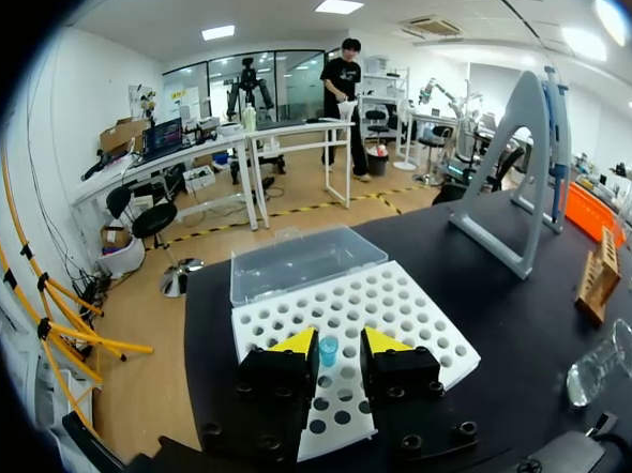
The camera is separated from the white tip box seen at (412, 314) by 0.13 m.
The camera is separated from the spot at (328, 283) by 0.16 m.
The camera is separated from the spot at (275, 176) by 2.78 m.
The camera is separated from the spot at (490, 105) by 3.70 m.
